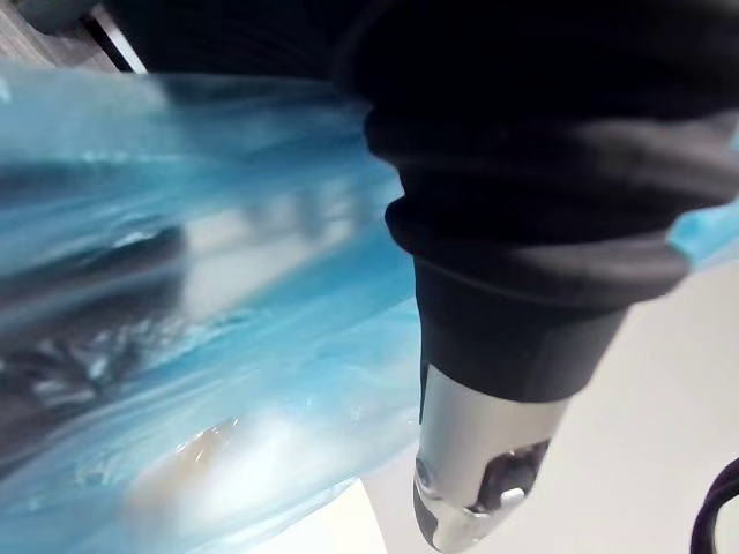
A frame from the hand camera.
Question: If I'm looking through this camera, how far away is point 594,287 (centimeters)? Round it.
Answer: About 6 cm

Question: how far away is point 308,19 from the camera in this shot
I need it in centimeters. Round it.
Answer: About 15 cm

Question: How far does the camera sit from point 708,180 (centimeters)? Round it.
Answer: About 6 cm

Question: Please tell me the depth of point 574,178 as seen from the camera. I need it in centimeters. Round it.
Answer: About 6 cm

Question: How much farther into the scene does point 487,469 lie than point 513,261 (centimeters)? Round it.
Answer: About 3 cm

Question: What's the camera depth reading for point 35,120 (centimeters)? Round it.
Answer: About 16 cm

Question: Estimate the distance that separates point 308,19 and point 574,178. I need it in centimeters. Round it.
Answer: About 14 cm

